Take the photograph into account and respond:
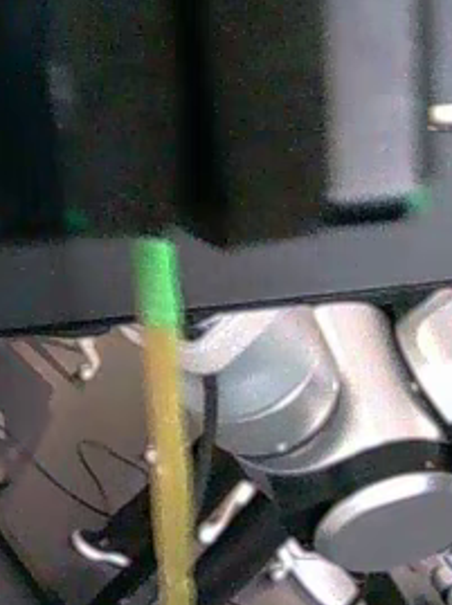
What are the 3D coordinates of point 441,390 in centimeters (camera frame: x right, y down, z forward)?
(10.1, 4.1, 43.2)

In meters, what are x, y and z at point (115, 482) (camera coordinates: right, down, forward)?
(-0.386, 0.621, 3.092)

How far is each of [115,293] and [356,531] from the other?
345 millimetres

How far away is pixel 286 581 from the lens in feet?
11.101

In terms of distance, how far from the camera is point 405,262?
10.7cm

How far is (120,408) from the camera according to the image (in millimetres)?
3729

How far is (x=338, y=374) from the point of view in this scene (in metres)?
0.423

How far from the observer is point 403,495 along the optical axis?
41.3 cm

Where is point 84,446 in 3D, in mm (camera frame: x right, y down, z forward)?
(-507, 510, 3155)

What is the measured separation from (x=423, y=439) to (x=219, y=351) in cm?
12.2

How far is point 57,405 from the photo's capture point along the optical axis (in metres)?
3.279

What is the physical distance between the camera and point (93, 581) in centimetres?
243.9

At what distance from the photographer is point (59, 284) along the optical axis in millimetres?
100

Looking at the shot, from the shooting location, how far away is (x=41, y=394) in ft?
10.736
